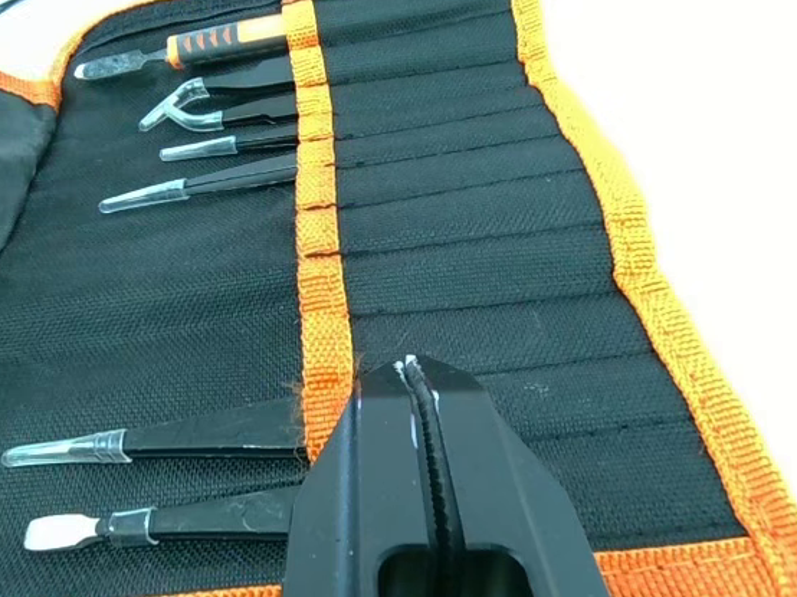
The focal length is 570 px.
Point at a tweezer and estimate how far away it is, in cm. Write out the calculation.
Position in the image: (271, 171)
Endpoints: (100, 211), (295, 166)
Span in pixels = √((295 - 100)² + (211 - 166)²) = 200 px
True span ≈ 5.6 cm
Depth = focal length × true span / span in pixels = 570 × 5.6 / 200 = 16.0 cm
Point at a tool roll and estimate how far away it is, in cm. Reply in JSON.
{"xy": [459, 222], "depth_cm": 13.0}
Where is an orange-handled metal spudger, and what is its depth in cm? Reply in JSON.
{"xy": [261, 35], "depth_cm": 18.4}
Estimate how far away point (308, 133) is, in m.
0.160
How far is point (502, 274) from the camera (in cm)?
12.1
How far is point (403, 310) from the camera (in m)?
0.120
